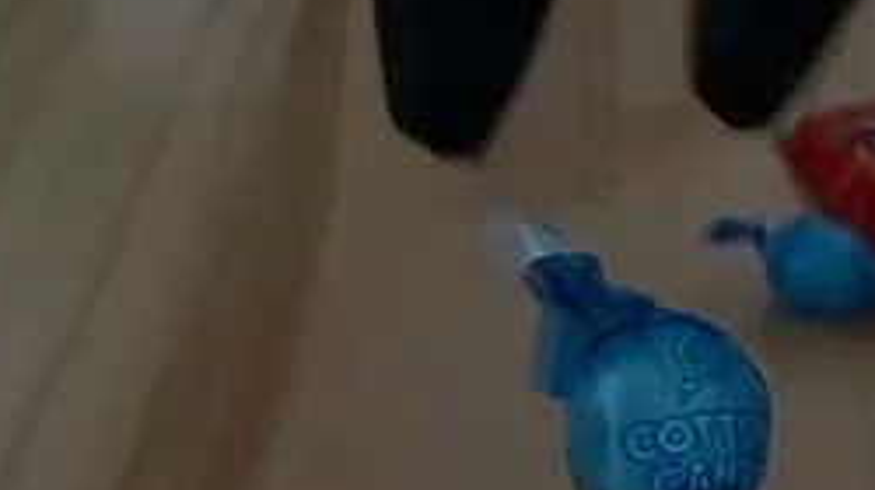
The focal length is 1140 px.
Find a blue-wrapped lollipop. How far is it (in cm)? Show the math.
Position in the image: (652, 379)
Endpoints: (567, 463), (656, 308)
Apparent size = √((656 - 567)² + (463 - 308)²) = 179 px
True size ≈ 1.7 cm
Distance from the camera = focal length · true size / apparent size = 1140 · 1.7 / 179 = 10.8 cm
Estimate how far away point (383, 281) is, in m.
0.25
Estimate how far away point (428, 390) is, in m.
0.22
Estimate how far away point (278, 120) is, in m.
0.29
